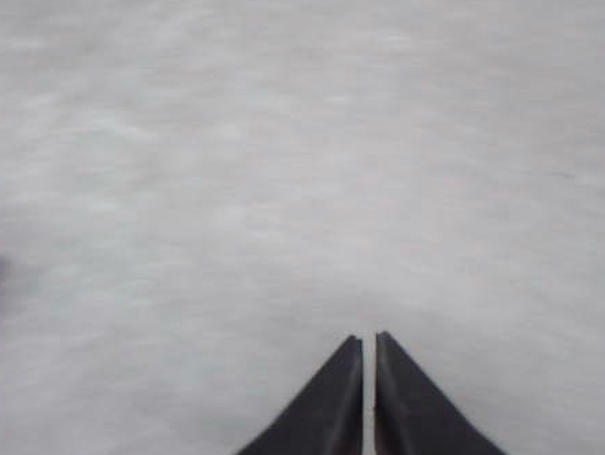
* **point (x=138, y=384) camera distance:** 14.6 in
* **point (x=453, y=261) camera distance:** 16.5 in
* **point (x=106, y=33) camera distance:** 21.2 in
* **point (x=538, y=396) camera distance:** 14.4 in
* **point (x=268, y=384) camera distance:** 14.6 in
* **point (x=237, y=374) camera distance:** 14.7 in
